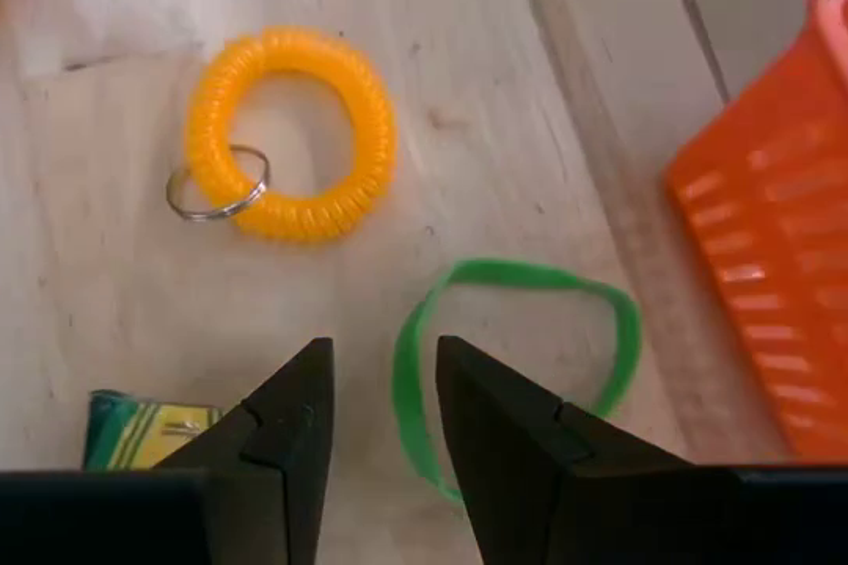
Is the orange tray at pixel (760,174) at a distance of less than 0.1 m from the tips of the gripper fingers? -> yes
